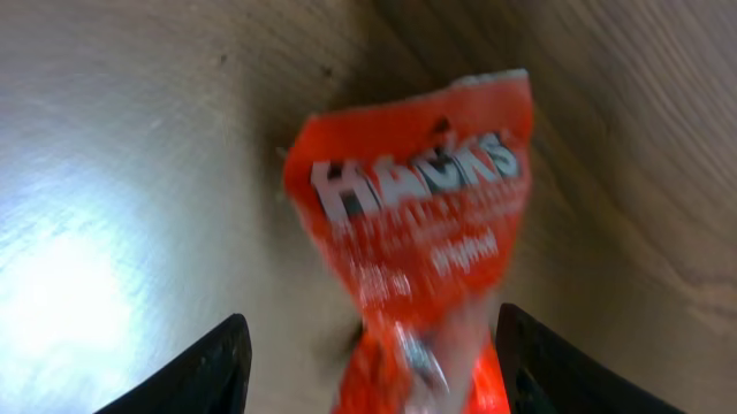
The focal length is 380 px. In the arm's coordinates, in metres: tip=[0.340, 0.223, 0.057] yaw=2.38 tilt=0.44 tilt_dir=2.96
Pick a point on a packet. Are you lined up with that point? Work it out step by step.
Packet: at (397, 222)
Where the gripper would land: (306, 260)
Error right in the image ≈ 0.020 m
Error up in the image ≈ 0.024 m
Image right, in the arm's axes = (cos(yaw), sin(yaw)) = (cos(2.38), sin(2.38)) = (-0.724, 0.690)
Image up, in the arm's axes = (-sin(yaw), cos(yaw)) = (-0.690, -0.724)
Move = error right × image right + error up × image up = 0.020 × (-0.724, 0.690) + 0.024 × (-0.690, -0.724) = (-0.031, -0.004) m
Target = tip + move = (0.340, 0.223) + (-0.031, -0.004) = (0.309, 0.219) m
Distance to move = √((-0.031)² + (-0.004)²) = 0.031 m
Lined up (within 0.02 m)? 0.031 ≥ 0.02, so no
